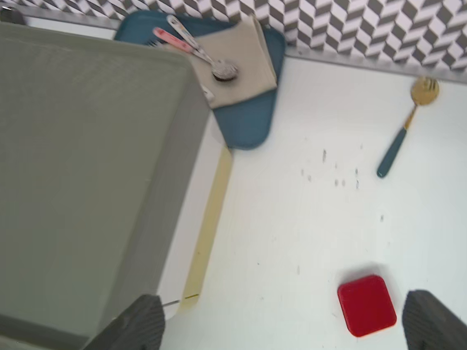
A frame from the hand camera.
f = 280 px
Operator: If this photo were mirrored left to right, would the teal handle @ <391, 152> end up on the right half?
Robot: No
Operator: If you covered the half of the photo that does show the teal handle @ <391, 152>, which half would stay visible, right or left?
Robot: Left
